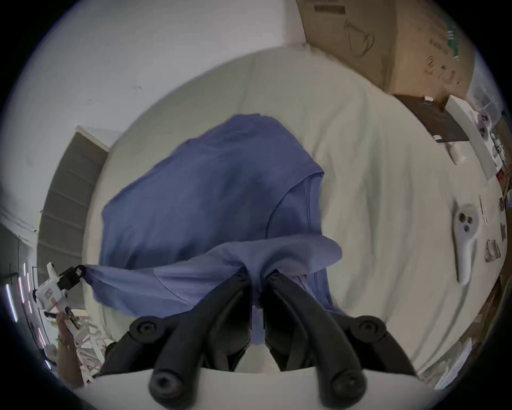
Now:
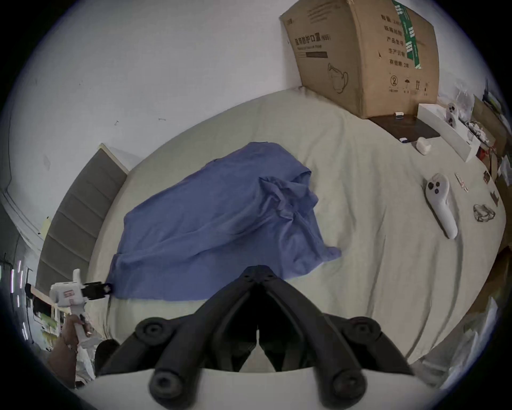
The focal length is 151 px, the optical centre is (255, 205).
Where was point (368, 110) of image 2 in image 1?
[397, 86]
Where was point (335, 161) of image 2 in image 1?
[358, 155]
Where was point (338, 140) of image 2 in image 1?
[361, 121]
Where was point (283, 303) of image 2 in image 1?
on the gripper
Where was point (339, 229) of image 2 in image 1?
[354, 269]
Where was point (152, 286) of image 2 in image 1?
[137, 302]
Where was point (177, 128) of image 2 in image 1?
[156, 95]
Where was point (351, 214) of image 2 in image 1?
[373, 248]
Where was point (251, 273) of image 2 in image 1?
on the gripper
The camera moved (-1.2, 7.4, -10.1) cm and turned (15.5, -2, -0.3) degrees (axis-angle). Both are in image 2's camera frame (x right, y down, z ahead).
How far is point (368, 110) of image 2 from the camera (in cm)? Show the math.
Match in image 1: (397, 86)
Lens distortion: too large to triangulate
Estimated depth ~ 34.1 cm
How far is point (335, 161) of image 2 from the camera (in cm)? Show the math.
Match in image 1: (358, 155)
Lens distortion: too large to triangulate
Estimated depth ~ 29.7 cm
